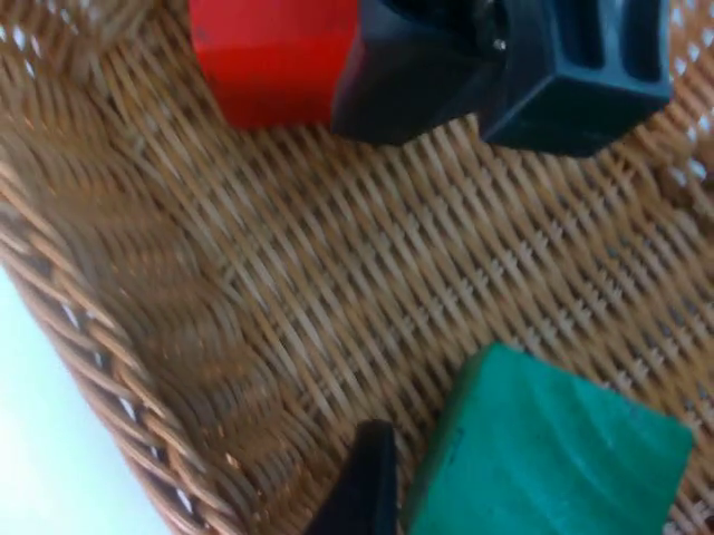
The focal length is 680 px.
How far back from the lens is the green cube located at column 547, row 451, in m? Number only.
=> 0.153
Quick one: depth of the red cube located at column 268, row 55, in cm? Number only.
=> 17.7
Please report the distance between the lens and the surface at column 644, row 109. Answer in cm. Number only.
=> 10.4
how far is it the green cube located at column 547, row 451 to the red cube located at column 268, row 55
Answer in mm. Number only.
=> 118
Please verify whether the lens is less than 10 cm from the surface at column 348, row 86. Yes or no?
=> No.
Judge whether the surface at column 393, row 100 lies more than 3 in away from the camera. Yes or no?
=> Yes.
